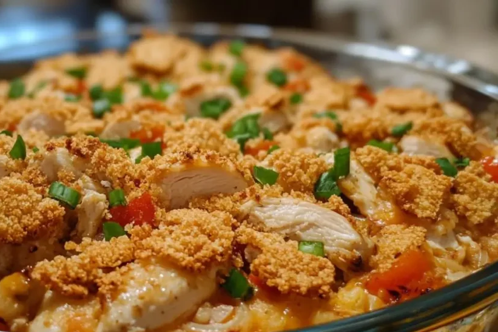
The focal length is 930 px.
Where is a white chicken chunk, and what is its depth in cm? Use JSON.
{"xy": [313, 228], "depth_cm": 32.7}
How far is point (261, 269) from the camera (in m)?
0.31
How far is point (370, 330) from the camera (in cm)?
26.7
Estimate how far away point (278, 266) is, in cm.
30.8
